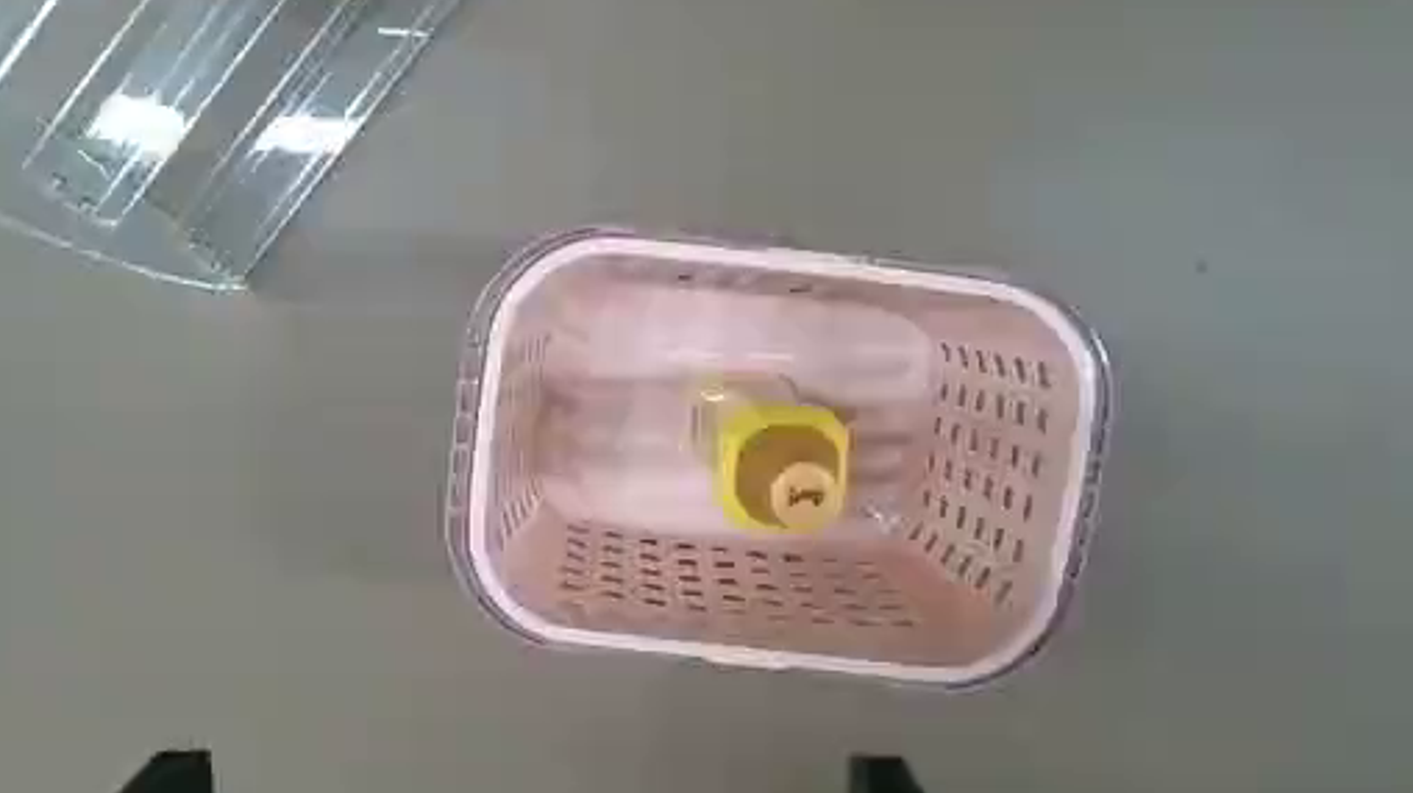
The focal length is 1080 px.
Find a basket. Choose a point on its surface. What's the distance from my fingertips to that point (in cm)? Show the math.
Where the fingertips would meet: pixel (537, 772), depth ≈ 15.6 cm
Basket: pixel (593, 538), depth ≈ 64.4 cm
Ahead = object depth - fingertip depth = 64.4 - 15.6 = 48.8 cm
Right of the fingertips ≈ 0.8 cm
Down from the fingertips ≈ 1.9 cm
Total distance = √(ahead² + right² + down²) = √(48.8² + 0.8² + 1.9²) = 48.8 cm
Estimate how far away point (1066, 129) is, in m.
0.65
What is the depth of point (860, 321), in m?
0.66
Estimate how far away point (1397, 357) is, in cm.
66.8
